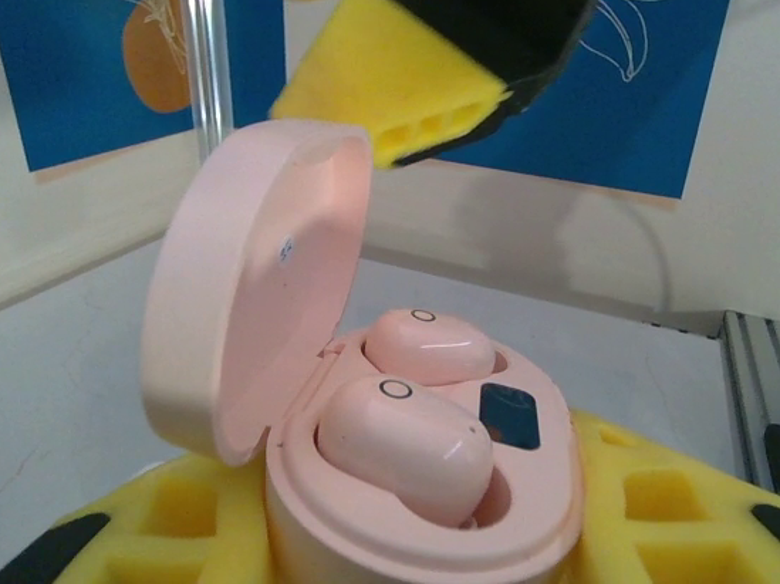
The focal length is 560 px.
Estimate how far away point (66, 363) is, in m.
0.51
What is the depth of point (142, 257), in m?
0.71
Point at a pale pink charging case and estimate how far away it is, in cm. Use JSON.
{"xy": [243, 360], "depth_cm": 6.8}
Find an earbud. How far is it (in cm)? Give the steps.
Pixel: (392, 434)
Edges: (331, 398), (486, 488)
Apparent size = √((486 − 331)² + (488 − 398)²) = 179 px
True size ≈ 2.0 cm
Distance from the camera = focal length × true size ÷ apparent size = 560 × 2.0 ÷ 179 = 6.3 cm
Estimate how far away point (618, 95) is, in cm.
62.3
